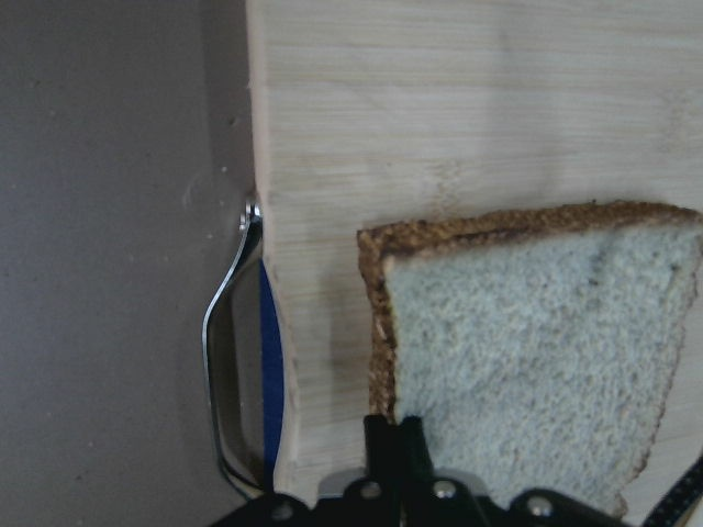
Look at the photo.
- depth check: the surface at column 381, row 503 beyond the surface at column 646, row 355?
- no
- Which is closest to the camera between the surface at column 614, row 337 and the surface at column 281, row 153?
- the surface at column 281, row 153
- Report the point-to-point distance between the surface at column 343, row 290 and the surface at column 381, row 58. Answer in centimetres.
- 6.2 centimetres
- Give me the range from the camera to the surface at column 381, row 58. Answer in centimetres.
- 12.8 centimetres
